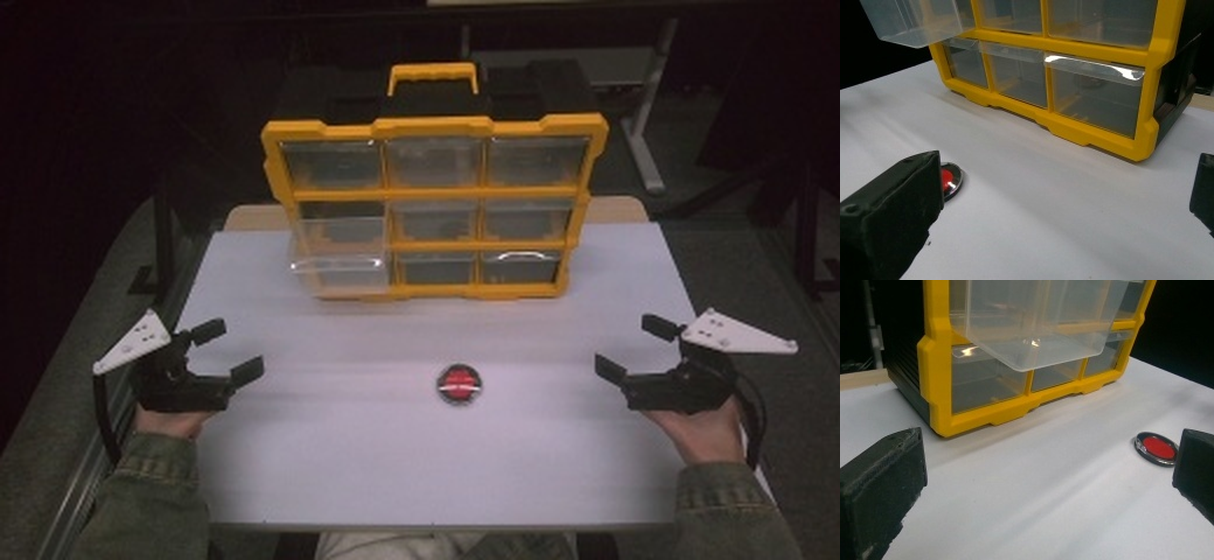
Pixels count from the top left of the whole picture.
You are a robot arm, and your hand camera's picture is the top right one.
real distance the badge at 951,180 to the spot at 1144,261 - 198 mm
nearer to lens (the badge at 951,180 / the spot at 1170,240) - the spot at 1170,240
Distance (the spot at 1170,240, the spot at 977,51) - 350 mm
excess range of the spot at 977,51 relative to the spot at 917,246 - 318 mm
